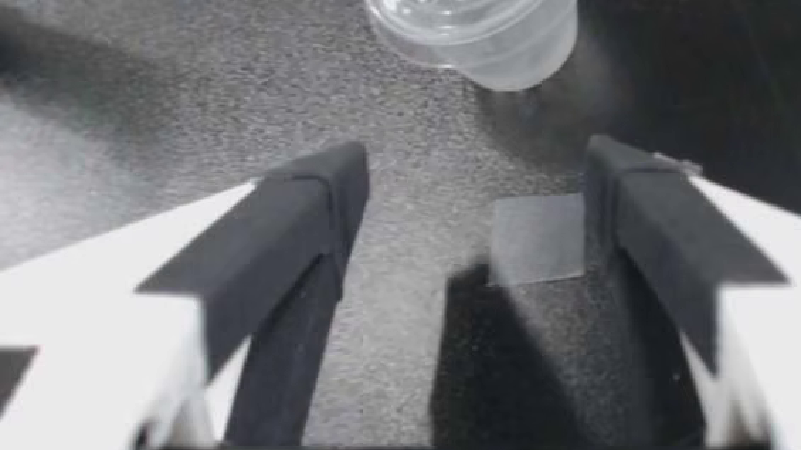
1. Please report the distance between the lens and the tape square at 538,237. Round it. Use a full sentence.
The tape square at 538,237 sits 17 cm from the camera.
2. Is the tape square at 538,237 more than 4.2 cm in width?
No
